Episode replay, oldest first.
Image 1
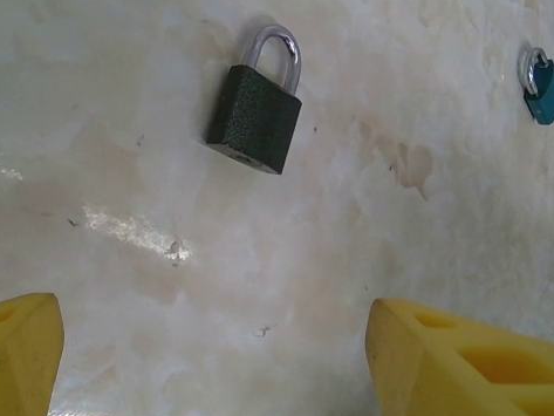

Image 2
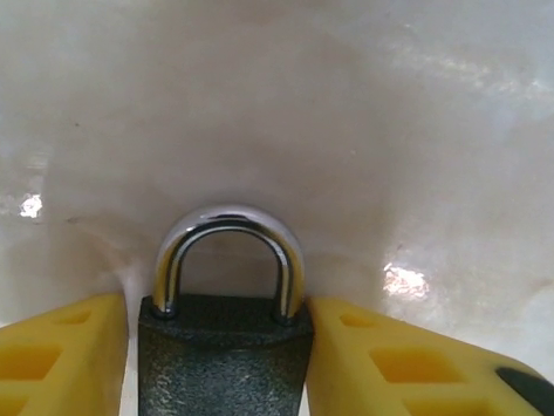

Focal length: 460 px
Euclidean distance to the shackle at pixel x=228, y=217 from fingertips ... 2.7 centimeters
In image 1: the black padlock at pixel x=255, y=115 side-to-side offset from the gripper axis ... right 1.3 centimeters
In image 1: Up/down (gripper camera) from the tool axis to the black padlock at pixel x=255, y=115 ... up
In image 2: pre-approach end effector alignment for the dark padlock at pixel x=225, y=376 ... right 0.2 centimeters, down 0.1 centimeters
